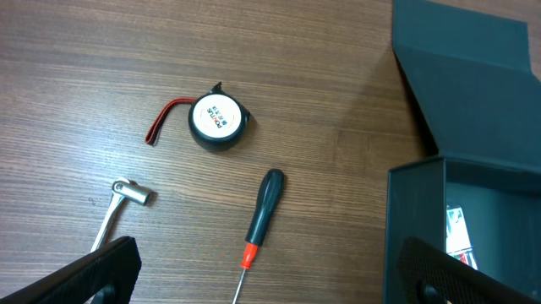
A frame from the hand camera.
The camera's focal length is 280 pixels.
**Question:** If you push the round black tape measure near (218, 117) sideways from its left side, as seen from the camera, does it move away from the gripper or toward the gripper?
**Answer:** toward the gripper

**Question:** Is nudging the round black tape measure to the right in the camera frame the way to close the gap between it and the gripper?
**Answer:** yes

